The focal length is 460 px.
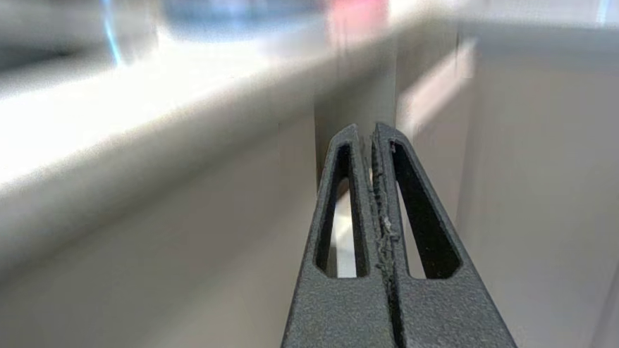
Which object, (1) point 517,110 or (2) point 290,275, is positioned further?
(1) point 517,110

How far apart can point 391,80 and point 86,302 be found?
583 millimetres

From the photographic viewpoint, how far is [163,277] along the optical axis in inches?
14.25

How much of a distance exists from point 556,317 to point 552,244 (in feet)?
0.549

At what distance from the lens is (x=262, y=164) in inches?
17.54

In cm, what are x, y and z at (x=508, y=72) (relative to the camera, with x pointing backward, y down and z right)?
(-72.8, -16.5, 32.1)

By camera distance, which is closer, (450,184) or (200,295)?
(200,295)

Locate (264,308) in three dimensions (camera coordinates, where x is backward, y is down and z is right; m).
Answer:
(-0.506, 0.146, -0.050)

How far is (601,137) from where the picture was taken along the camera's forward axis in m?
0.705

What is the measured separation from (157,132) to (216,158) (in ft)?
0.307

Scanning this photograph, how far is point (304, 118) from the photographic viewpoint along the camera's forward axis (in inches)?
19.92

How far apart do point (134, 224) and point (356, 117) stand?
535 millimetres

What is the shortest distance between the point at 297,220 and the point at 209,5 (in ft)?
0.860

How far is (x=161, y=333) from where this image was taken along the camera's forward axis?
37.6cm

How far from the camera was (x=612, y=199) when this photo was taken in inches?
29.06

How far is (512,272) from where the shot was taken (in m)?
0.889

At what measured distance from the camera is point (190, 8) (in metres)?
0.506

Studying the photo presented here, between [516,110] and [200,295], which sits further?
[516,110]

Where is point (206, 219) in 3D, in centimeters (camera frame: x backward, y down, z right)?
(-39.1, 3.8, -8.7)

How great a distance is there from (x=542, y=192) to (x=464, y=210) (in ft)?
0.472

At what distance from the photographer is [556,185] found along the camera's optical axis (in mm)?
773
